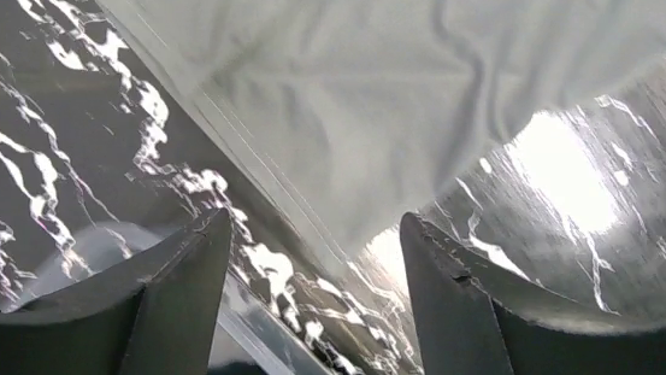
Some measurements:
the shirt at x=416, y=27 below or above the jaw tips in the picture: above
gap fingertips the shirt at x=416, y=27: 208 millimetres
